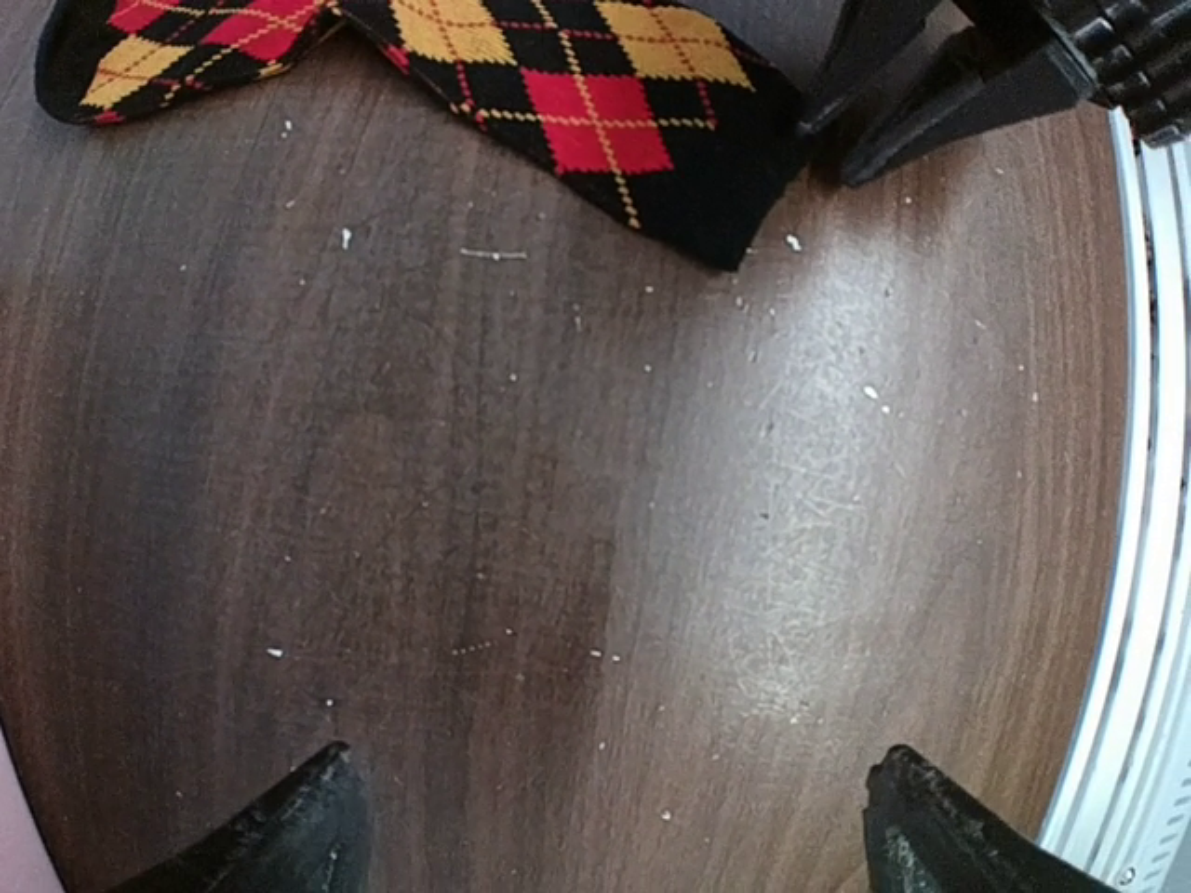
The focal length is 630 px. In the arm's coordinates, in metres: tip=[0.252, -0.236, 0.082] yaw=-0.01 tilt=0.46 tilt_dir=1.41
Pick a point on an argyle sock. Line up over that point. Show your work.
Argyle sock: pixel (629, 97)
Spot straight below the gripper: (598, 665)
Offset right in the image ≈ 0.007 m
Offset up in the image ≈ 0.164 m
Image right, in the arm's axes = (cos(yaw), sin(yaw)) = (cos(-0.01), sin(-0.01)) = (1.000, -0.010)
Image up, in the arm's axes = (-sin(yaw), cos(yaw)) = (0.010, 1.000)
Move = offset right * image right + offset up * image up = 0.007 * (1.000, -0.010) + 0.164 * (0.010, 1.000) = (0.009, 0.164) m
Goal = tip + move = (0.252, -0.236) + (0.009, 0.164) = (0.261, -0.072) m
Distance to move = sqrt(0.009^2 + 0.164^2) = 0.164 m
Lined up already (within 0.02 m)? 0.164 >= 0.02, so no
